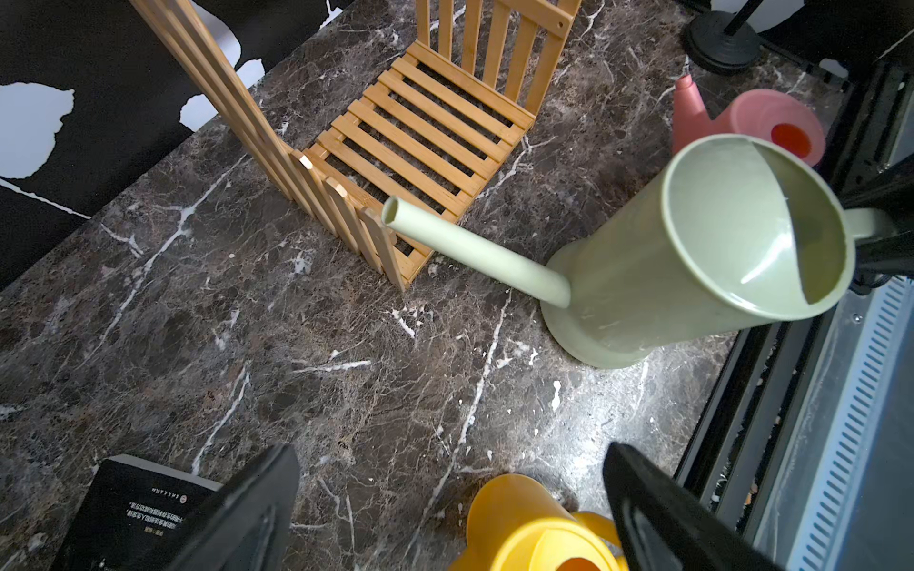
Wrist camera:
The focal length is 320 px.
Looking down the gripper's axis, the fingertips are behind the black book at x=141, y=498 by 4.6 inches.
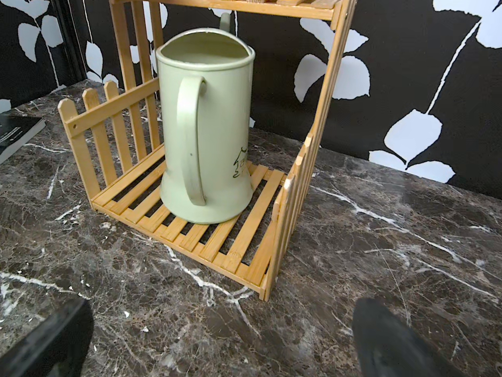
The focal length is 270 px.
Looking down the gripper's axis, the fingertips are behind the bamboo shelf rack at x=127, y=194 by 11.9 inches.
